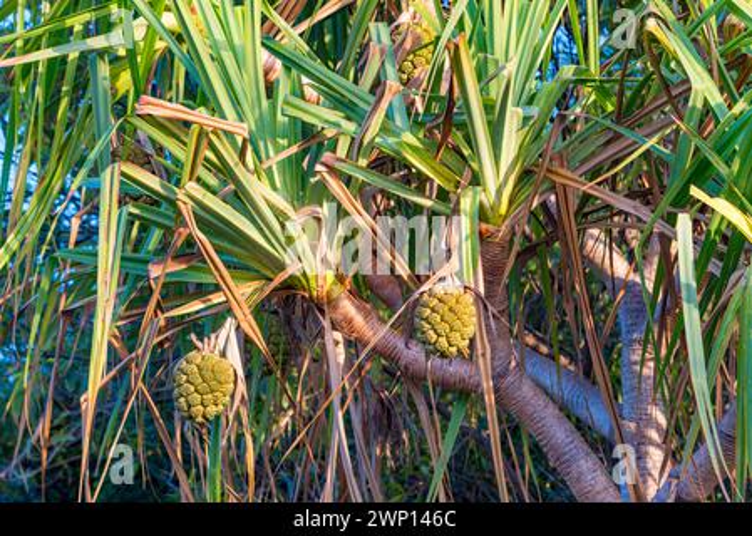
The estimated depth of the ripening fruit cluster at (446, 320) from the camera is 4.507 metres.
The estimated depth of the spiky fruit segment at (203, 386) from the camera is 4.694 metres.
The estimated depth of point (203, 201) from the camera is 4.735 metres.
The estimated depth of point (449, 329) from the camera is 4.516 metres.
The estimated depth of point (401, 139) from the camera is 4.851 metres.
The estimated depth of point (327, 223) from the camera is 4.957 metres.
